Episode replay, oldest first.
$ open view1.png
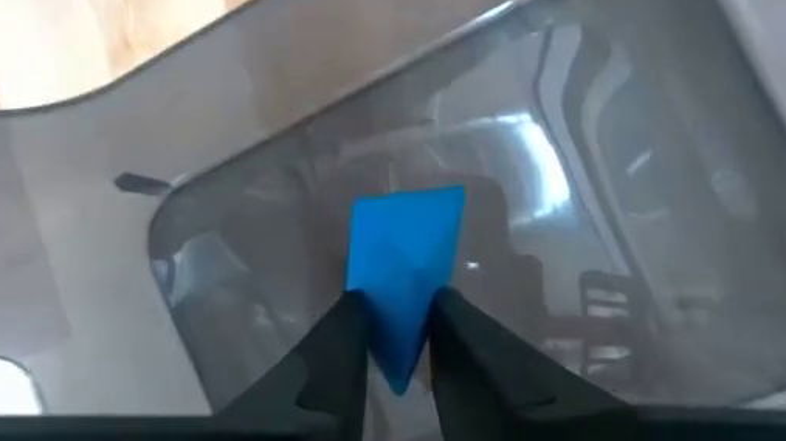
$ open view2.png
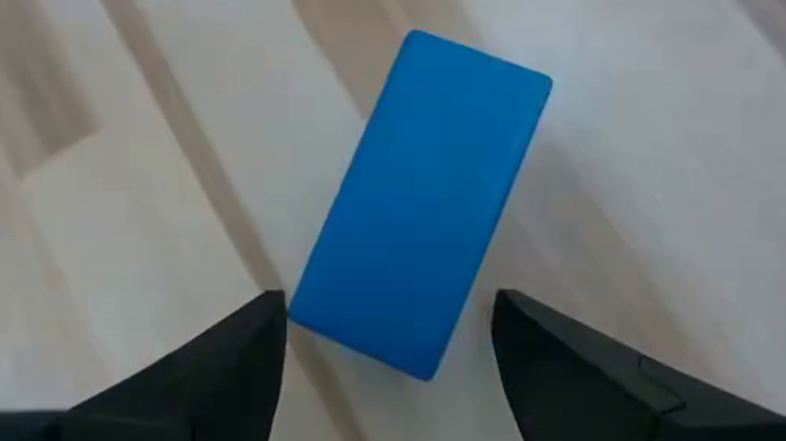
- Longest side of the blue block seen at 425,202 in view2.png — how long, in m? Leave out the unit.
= 0.069
